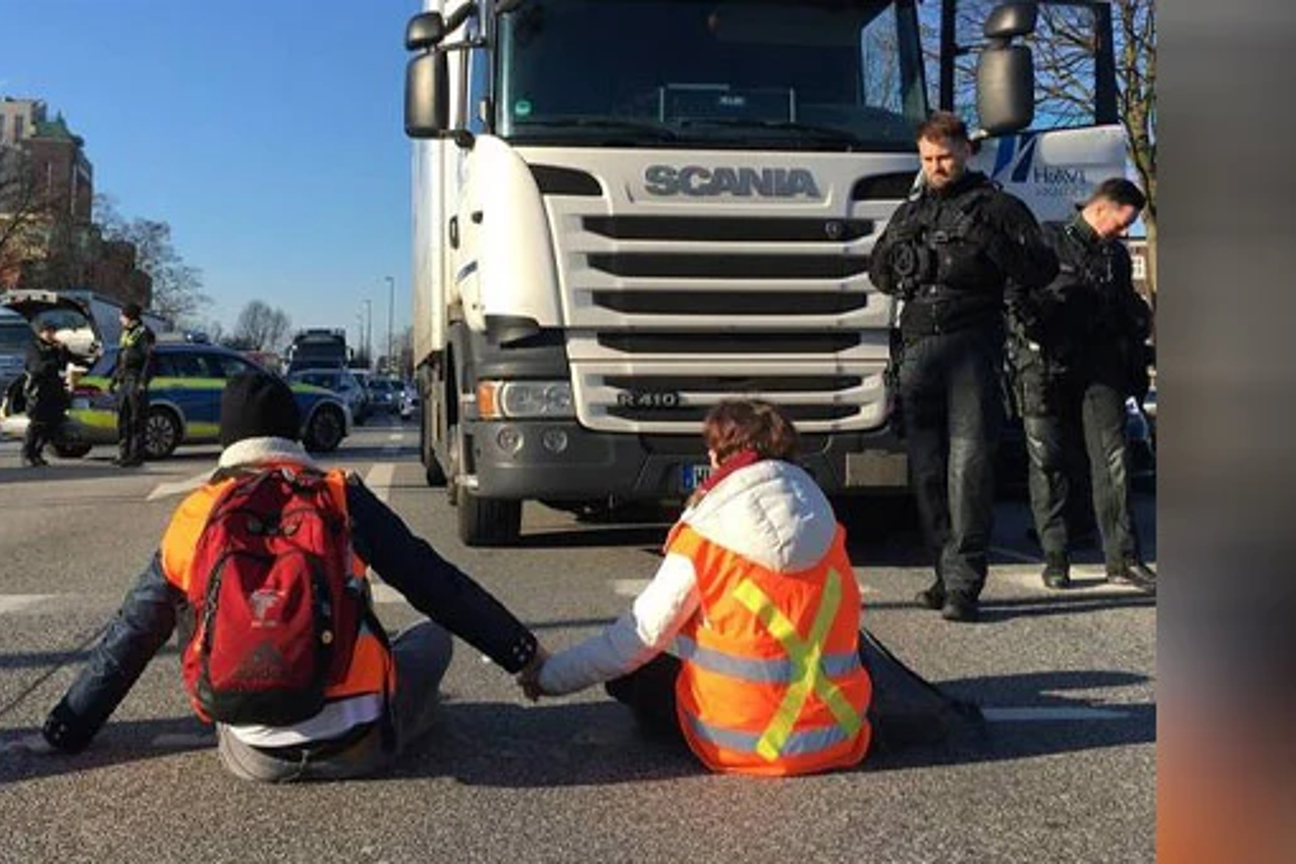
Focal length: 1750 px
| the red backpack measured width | 0.36 metres. |
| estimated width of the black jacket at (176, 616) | 0.51 metres. |
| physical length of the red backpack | 0.53 metres. |
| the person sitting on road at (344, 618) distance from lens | 3.72 metres. |
